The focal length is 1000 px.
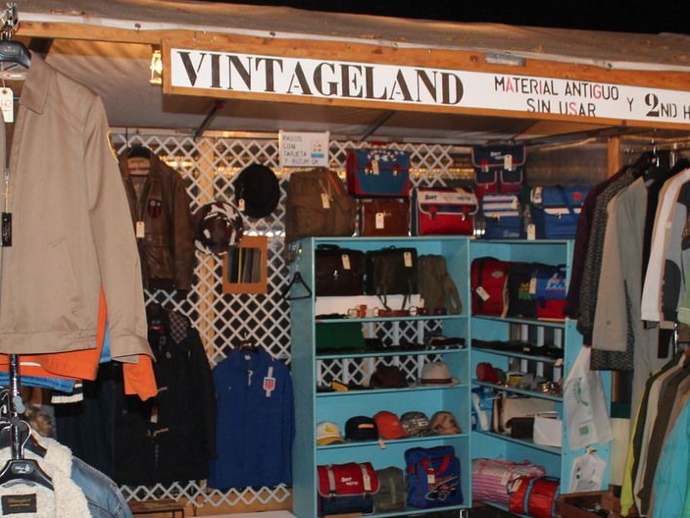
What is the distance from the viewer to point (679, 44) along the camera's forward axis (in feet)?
19.9

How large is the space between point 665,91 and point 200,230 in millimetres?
3037

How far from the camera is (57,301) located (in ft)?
8.88

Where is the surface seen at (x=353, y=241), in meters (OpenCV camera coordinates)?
(0.05, -0.11, 6.89)

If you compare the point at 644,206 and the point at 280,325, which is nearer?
the point at 644,206

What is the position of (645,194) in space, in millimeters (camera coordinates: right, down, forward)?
(1681, -355, 5753)

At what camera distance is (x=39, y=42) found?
4335mm

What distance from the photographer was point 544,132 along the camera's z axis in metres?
7.11

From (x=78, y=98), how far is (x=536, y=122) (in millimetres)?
4312

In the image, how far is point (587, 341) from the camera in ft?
19.8

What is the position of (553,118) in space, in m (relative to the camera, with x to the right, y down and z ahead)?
(0.90, -0.61, 4.46)

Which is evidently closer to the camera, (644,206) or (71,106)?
(71,106)

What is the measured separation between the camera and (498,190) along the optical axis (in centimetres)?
718

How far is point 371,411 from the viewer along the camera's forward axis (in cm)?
708

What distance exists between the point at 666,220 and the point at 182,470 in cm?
324

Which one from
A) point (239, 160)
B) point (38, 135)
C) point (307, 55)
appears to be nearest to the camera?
point (38, 135)

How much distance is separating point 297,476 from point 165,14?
366 cm

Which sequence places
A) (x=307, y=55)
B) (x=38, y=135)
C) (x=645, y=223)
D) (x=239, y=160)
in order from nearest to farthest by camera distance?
(x=38, y=135) → (x=307, y=55) → (x=645, y=223) → (x=239, y=160)

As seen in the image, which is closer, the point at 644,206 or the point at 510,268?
the point at 644,206

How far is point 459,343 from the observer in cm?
703

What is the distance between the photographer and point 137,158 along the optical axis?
20.1 feet

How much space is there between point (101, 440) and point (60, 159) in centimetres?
366

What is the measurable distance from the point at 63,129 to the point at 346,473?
4.18m
